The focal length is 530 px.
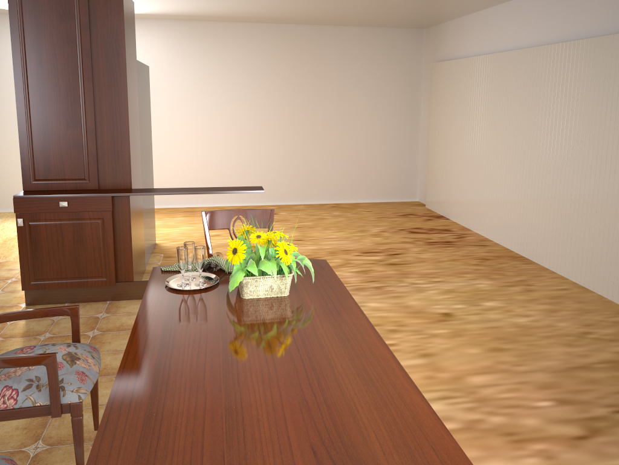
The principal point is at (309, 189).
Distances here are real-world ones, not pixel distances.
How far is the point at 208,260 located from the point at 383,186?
5810 mm

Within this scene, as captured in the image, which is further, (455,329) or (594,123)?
(594,123)

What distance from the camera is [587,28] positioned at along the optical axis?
4.29 metres

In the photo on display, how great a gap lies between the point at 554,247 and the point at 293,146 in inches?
150

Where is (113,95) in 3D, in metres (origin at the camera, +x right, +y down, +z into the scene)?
(-1.38, -0.66, 3.76)

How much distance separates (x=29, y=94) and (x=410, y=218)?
4.54 m

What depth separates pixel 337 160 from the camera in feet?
24.9

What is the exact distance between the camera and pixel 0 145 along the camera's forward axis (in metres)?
6.76

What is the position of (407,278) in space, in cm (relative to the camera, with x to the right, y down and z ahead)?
(81, 74, 445)

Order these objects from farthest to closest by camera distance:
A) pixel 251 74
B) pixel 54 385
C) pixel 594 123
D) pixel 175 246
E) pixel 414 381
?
pixel 251 74 > pixel 175 246 > pixel 594 123 > pixel 414 381 > pixel 54 385

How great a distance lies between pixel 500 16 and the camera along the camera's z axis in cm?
556

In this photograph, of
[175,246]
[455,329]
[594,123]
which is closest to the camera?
[455,329]

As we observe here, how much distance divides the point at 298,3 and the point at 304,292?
4.34 meters

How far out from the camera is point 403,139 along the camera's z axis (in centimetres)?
772

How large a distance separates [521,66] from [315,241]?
8.67 feet

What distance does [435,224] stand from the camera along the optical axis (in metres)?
6.37

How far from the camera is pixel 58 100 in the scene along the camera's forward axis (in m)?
3.68

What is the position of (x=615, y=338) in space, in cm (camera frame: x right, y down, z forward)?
(192, 93, 335)

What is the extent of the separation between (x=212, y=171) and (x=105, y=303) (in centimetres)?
363

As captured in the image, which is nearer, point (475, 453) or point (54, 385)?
point (54, 385)

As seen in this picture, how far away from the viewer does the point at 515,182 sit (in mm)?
5214

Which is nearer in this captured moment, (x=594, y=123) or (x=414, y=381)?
(x=414, y=381)

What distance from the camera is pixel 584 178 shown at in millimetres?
4249
